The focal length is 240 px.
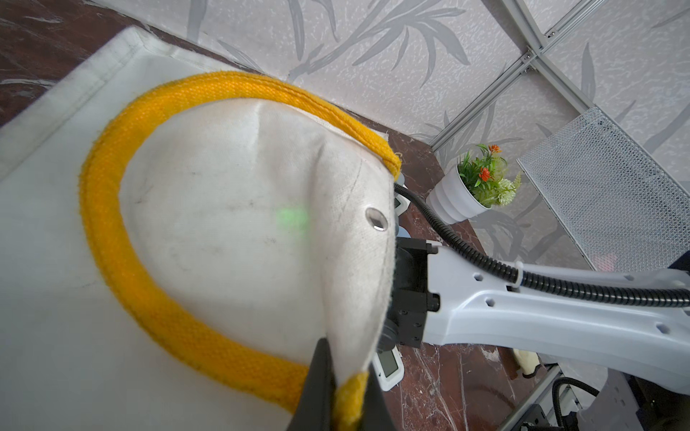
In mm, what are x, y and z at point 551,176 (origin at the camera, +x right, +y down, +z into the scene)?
(529, -90, 613)

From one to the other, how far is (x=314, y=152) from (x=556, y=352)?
0.207m

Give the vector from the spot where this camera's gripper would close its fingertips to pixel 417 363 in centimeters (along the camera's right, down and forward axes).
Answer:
(11.6, 17.0, 28.4)

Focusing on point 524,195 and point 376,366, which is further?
point 524,195

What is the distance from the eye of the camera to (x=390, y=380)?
30.5 cm

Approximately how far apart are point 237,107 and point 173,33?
46.0 cm

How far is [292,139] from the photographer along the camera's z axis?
152 millimetres

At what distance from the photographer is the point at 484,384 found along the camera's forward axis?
0.442 m

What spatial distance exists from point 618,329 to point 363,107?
68.9 cm

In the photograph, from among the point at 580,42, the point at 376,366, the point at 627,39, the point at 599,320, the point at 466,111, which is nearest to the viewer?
the point at 599,320

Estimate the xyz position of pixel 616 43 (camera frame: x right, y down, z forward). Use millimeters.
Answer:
(667, -391, 589)

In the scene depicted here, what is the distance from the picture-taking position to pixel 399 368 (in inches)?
12.78

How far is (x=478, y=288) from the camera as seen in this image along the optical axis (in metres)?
0.171

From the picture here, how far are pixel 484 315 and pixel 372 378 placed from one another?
12.4cm

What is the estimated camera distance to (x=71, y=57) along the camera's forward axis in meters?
0.303

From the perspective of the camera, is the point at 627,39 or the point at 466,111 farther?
the point at 466,111

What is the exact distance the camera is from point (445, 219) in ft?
2.042

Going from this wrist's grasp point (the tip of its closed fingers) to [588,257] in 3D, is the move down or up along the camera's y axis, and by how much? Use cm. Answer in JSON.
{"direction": "down", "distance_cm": 4.4}

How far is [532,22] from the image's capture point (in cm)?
61.5

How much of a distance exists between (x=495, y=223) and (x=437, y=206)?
0.290 metres

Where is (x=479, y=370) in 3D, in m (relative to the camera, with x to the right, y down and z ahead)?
(0.256, 0.276, 0.454)

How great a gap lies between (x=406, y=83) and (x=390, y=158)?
640 millimetres

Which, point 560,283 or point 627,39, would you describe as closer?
point 560,283

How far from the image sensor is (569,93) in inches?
25.33

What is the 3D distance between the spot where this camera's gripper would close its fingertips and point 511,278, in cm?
14.3

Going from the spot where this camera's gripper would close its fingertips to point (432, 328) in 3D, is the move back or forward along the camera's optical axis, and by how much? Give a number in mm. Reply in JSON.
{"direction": "forward", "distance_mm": 75}

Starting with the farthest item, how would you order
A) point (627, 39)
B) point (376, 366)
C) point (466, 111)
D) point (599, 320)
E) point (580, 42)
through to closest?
point (466, 111) → point (580, 42) → point (627, 39) → point (376, 366) → point (599, 320)
